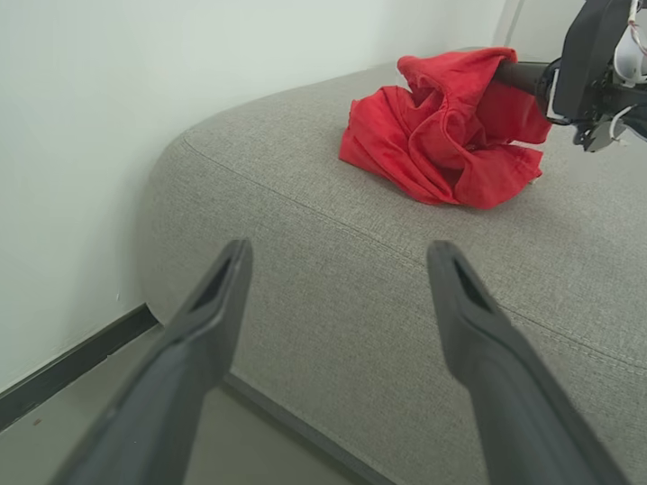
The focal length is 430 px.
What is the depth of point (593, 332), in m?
0.321
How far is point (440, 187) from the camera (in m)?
0.374
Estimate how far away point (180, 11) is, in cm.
45.0
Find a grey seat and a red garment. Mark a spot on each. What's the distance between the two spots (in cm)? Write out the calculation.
Grey seat: at (576, 251), depth ≈ 36.9 cm
Red garment: at (428, 138), depth ≈ 36.1 cm
Offset in the image plane ≈ 16.0 cm
Depth offset = 36.9 - 36.1 = 0.8 cm
Straight-line distance = √(offset in the image plane² + depth offset²) = √(16.0² + 0.8²) = 16.0 cm
